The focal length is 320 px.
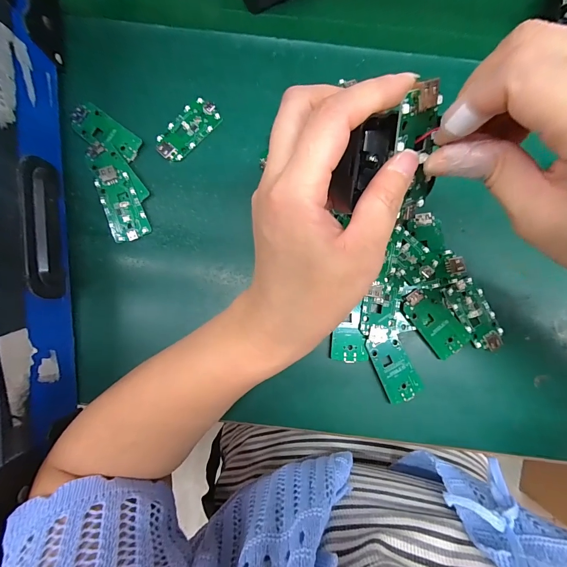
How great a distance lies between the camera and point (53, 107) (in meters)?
0.269

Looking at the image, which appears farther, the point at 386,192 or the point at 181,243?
the point at 181,243

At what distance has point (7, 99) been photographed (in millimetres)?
218

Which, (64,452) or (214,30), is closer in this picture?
(64,452)

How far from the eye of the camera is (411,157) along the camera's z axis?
0.485ft

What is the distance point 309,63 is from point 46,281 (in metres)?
0.289

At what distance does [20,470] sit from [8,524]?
35mm

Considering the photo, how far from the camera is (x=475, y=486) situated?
226mm

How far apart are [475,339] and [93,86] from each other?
403 millimetres

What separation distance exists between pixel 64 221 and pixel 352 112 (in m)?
0.259

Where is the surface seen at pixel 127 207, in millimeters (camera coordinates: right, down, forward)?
(-136, -66, 275)

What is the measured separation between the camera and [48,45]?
26.8cm

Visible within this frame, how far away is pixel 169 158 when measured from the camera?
28.4 cm

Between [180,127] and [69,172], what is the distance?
10.4cm

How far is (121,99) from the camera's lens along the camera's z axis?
11.15 inches

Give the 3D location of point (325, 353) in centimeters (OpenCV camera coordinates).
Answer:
(3.6, 6.0, 27.3)

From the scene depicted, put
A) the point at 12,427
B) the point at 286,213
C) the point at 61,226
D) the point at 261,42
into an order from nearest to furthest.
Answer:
1. the point at 286,213
2. the point at 12,427
3. the point at 61,226
4. the point at 261,42

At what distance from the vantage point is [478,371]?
0.272 metres

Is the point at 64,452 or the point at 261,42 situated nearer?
the point at 64,452

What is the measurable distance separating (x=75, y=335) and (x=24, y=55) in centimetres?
22.0

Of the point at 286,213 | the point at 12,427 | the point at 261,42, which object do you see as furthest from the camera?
the point at 261,42

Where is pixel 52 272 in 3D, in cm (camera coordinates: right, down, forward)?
(-17.6, -0.8, 24.2)

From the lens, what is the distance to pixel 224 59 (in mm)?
291
